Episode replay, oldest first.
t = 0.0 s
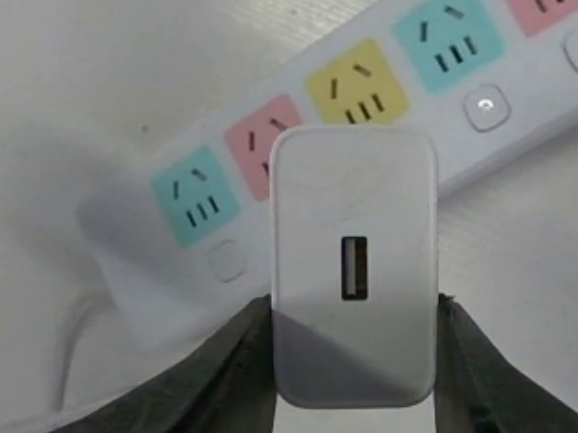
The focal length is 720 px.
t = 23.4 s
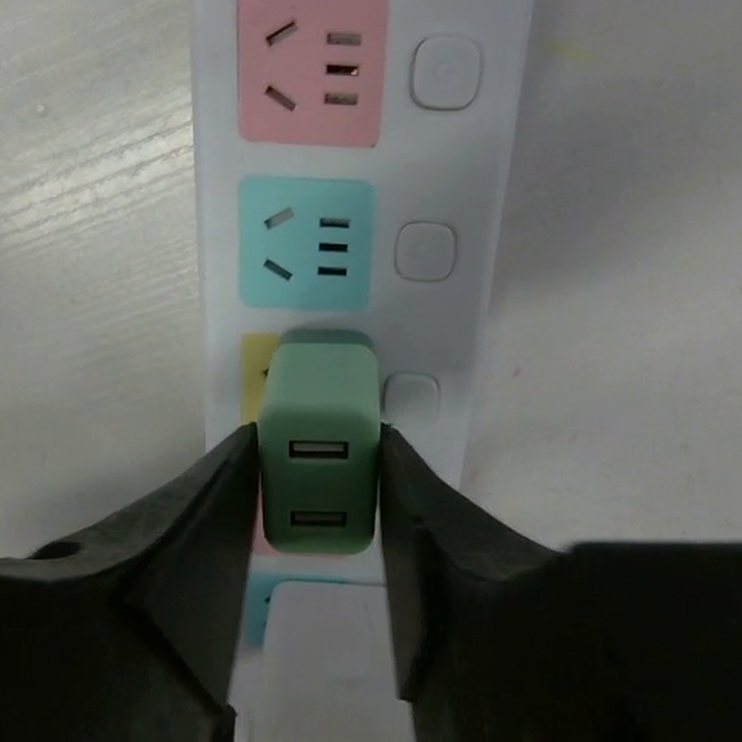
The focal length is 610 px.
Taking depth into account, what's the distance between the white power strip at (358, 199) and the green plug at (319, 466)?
Roughly 65 millimetres.
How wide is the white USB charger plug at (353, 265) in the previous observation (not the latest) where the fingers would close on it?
Roughly 31 millimetres.
